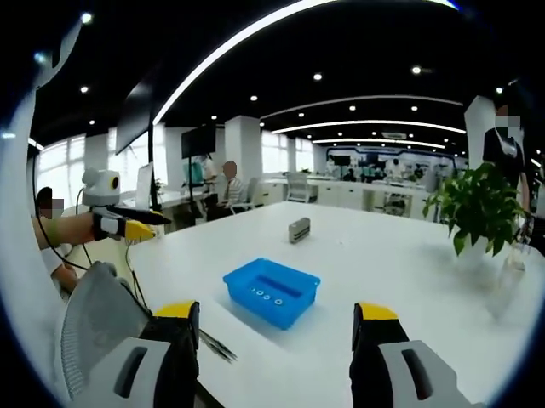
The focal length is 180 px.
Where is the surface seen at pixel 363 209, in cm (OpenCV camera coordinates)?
(139.2, -14.4, 258.6)

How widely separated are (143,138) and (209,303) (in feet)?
14.93

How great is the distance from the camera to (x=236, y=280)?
1.217 ft

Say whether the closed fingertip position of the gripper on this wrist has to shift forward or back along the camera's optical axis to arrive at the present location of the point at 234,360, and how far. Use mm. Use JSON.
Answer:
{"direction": "forward", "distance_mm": 79}

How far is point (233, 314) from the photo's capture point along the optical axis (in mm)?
307

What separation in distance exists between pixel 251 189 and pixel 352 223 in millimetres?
1902

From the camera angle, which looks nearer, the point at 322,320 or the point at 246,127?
the point at 322,320

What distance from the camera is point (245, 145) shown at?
4024 millimetres

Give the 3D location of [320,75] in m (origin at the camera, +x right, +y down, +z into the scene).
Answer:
(0.695, -2.168, 2.006)

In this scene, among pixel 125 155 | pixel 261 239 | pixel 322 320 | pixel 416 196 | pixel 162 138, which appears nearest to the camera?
pixel 322 320

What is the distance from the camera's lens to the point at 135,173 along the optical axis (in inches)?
123.02

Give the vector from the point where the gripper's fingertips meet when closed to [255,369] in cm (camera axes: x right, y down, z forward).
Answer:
(-3.2, 15.6, 6.6)

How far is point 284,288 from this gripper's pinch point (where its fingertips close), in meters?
0.27

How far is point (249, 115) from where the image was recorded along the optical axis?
4.00m

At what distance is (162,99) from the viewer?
2458mm

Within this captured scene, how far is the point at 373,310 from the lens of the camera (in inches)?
4.25

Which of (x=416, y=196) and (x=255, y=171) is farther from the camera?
(x=255, y=171)

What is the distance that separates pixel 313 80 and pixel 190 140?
2.41 m

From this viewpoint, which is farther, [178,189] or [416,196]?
[178,189]

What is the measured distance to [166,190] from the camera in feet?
12.41

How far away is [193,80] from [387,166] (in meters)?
5.05

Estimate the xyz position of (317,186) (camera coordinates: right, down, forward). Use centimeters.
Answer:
(74.2, -55.9, 303.6)

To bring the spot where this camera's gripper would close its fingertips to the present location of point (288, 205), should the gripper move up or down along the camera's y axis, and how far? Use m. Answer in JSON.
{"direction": "up", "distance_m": 0.159}

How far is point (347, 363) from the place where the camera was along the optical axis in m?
0.18

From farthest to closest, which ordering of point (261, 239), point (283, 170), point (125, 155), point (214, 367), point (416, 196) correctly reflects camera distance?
point (283, 170), point (125, 155), point (416, 196), point (261, 239), point (214, 367)

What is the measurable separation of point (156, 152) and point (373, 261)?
4651 millimetres

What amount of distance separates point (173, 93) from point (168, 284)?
3041mm
